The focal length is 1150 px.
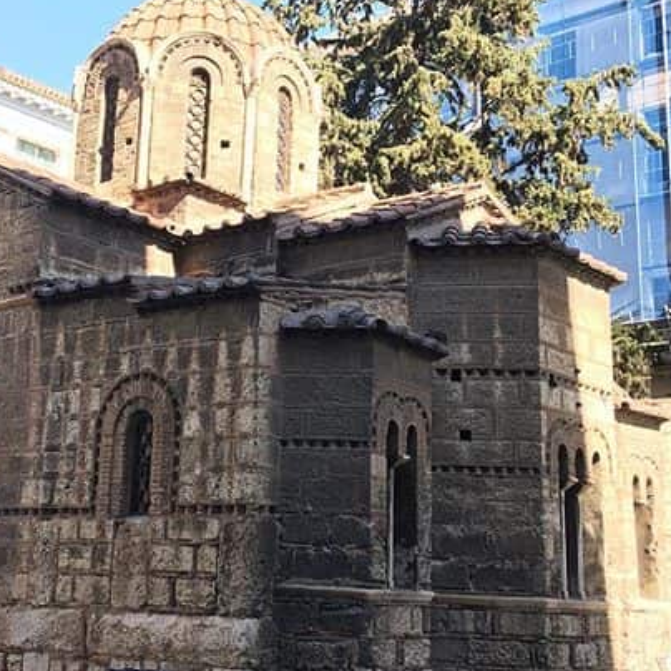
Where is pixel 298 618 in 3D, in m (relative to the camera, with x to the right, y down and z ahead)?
(-0.29, 2.20, 9.04)

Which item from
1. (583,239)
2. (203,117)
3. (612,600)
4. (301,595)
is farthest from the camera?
(583,239)

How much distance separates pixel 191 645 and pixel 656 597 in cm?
640

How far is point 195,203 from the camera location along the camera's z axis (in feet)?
45.4

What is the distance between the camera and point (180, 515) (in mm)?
9597

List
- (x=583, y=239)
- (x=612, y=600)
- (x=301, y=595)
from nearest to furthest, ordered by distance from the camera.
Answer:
(x=301, y=595) → (x=612, y=600) → (x=583, y=239)

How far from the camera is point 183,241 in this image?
13.1 m

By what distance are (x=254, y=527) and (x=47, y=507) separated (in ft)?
7.95

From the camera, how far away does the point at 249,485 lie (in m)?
9.28

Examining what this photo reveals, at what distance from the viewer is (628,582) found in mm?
11849

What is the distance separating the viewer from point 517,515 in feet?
34.5

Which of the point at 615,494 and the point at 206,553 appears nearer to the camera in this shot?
the point at 206,553

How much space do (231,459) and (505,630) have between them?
2898 mm

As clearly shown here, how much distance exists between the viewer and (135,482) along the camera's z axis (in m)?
10.2

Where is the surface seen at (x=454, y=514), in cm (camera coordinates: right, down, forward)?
(107, 162, 1058)

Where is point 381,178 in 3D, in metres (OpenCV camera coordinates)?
(0.74, -2.55, 18.75)

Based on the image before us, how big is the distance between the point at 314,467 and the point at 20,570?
125 inches

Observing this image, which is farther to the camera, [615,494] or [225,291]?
[615,494]

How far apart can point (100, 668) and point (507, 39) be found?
47.2 ft

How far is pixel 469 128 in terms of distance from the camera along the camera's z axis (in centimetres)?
1990

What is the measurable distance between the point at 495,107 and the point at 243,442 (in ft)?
38.0

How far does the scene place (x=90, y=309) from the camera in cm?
1079
